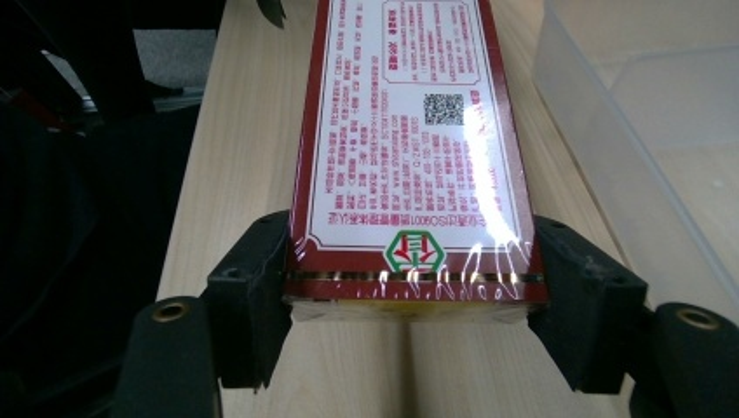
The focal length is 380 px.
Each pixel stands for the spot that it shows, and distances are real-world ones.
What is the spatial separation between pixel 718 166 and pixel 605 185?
3.08 inches

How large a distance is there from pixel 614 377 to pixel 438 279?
0.117 feet

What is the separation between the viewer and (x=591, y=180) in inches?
7.38

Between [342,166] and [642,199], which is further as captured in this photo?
[642,199]

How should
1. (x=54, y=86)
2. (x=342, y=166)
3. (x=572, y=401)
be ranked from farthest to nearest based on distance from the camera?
(x=54, y=86), (x=572, y=401), (x=342, y=166)

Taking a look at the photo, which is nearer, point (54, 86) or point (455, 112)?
point (455, 112)

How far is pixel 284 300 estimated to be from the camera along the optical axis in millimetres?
74

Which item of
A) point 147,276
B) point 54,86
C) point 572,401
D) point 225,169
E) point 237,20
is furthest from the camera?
point 54,86

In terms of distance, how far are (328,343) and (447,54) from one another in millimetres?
122

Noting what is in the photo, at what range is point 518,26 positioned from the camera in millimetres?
281

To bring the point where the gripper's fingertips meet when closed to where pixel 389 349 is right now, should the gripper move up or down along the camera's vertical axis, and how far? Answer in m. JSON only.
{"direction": "down", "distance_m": 0.053}

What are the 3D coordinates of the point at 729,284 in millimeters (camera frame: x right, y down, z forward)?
(110, 23, 115)

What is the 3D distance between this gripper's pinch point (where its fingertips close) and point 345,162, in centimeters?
3.6

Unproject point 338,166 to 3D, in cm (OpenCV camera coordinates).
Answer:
(-0.7, -0.9, 8.4)

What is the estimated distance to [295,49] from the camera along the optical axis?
0.281m

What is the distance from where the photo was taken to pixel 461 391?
0.488 ft

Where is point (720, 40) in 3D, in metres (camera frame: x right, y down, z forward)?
(0.218, -0.104, 0.234)

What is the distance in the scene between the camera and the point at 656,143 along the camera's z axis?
0.660 feet

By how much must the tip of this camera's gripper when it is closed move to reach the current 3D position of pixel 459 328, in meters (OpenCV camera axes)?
(0.030, 0.045, 0.050)

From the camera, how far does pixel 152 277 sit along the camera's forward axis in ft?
0.890

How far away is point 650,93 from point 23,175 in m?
0.365

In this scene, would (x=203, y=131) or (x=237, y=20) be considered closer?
(x=203, y=131)

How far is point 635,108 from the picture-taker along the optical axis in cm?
17.6

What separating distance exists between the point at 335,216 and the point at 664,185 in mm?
127

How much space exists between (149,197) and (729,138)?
1.240 ft

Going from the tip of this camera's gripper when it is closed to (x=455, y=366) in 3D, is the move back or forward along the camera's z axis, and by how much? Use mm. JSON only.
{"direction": "forward", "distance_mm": 42}

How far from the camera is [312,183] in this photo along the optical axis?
0.267ft
